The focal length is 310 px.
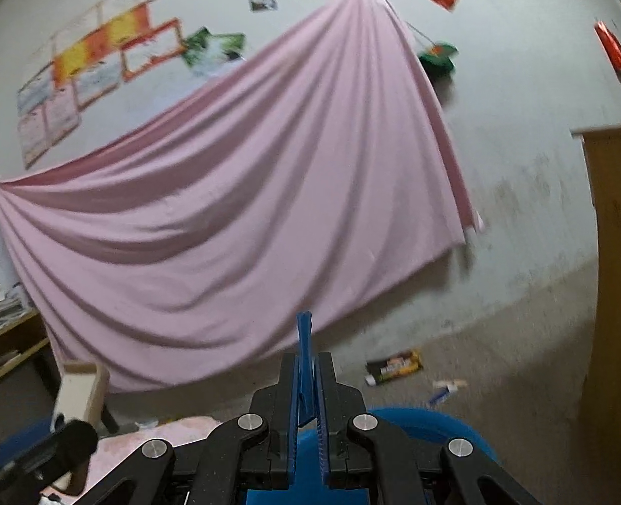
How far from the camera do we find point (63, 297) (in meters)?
0.923

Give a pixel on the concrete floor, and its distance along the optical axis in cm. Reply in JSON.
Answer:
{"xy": [504, 374], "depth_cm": 81.6}

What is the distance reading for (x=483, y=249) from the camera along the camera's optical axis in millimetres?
1120

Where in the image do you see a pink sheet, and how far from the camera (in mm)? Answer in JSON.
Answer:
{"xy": [229, 208], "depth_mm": 991}

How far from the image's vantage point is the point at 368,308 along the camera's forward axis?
1128mm

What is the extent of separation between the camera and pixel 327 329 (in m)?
1.129

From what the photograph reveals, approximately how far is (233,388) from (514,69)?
1.896 m

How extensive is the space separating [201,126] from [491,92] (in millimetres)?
1162

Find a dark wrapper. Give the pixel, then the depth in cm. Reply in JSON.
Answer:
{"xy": [394, 366], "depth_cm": 108.5}

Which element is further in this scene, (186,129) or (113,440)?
(186,129)

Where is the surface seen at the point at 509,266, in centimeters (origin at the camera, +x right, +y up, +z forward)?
(86.6, -4.1, 114.0)

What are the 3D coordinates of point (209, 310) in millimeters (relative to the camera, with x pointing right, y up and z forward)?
(-347, -197, 1009)

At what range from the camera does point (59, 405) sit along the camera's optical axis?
11.4 cm

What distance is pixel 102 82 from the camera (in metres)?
0.918

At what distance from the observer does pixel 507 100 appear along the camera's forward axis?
1.024m

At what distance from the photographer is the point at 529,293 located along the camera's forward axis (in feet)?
3.838

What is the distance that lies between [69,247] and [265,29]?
3.705 feet

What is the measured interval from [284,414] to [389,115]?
1.056 metres

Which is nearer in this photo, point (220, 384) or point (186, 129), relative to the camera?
point (186, 129)

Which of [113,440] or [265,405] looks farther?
[113,440]
